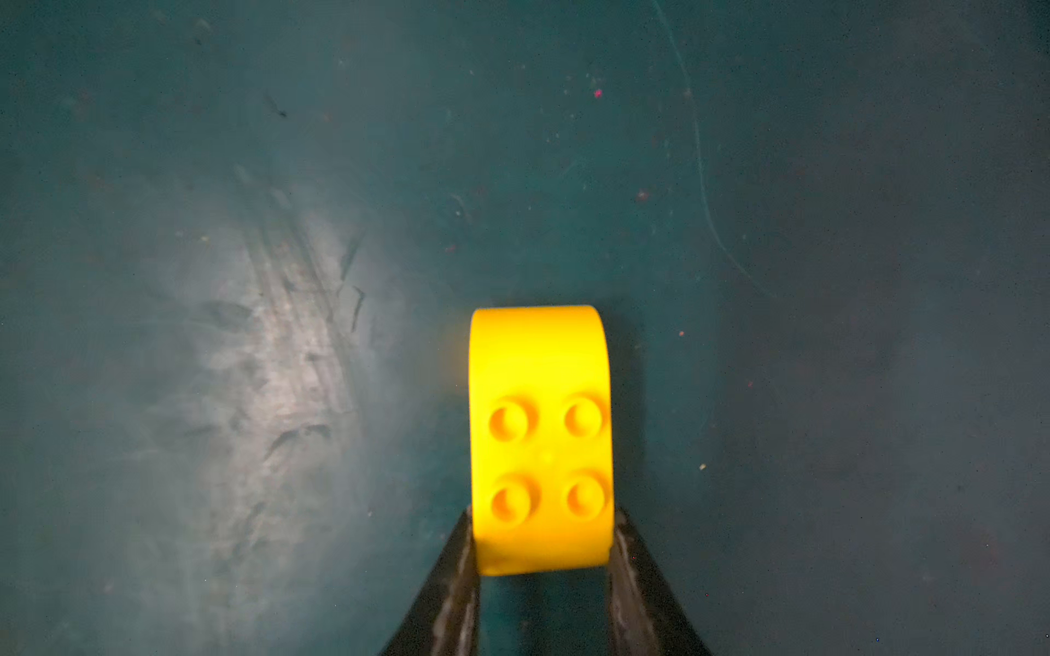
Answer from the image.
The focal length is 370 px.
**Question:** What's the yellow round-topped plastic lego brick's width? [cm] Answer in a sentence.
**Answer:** Edge to edge, the yellow round-topped plastic lego brick spans 3.2 centimeters.

